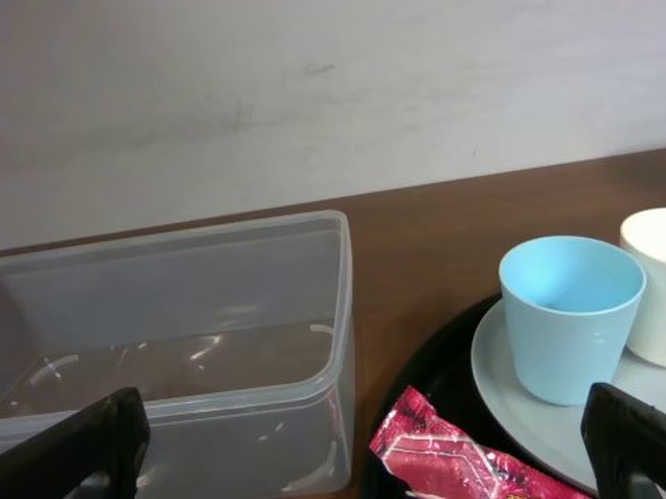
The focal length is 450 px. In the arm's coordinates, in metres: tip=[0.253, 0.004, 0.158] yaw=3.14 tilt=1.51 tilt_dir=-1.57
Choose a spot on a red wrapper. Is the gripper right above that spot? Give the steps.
Red wrapper: at (430, 455)
Spot straight below the gripper: below the picture
Gap right in the picture ≈ 0.014 m
Gap up in the picture ≈ 0.093 m
Picture right, in the arm's axes = (cos(yaw), sin(yaw)) = (cos(3.14), sin(3.14)) = (-1.000, 0.002)
Picture up, in the arm's axes = (-sin(yaw), cos(yaw)) = (-0.002, -1.000)
Move = gap right × picture right + gap up × picture up = 0.014 × (-1.000, 0.002) + 0.093 × (-0.002, -1.000) = (-0.014, -0.093) m
Goal = tip + move = (0.253, 0.004) + (-0.014, -0.093) = (0.239, -0.089) m
Distance to move = √((-0.014)² + (-0.093)²) = 0.094 m
Lined up (within 0.02 m)? 0.094 ≥ 0.02, so no
